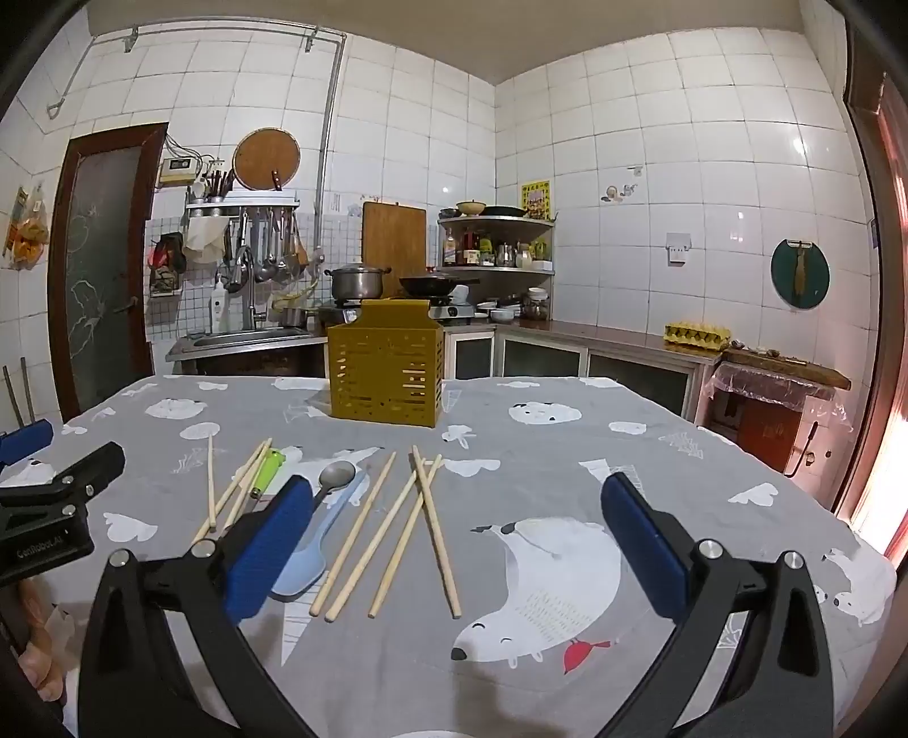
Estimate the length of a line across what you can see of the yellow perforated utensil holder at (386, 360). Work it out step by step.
True size ≈ 15.8 cm
Edge pixels: (329, 360), (443, 364)
Size in the image = √((443 - 329)² + (364 - 360)²) = 114 px
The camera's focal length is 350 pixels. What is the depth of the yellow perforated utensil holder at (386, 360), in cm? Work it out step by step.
Distance from the camera = focal length × true size / size in the image = 350 × 15.8 / 114 = 48.5 cm
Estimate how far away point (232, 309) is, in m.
1.453
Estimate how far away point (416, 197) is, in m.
2.004
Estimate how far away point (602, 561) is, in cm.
21.2
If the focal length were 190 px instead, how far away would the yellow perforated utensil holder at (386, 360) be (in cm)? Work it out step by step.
Distance from the camera = focal length × true size / size in the image = 190 × 15.8 / 114 = 26.3 cm
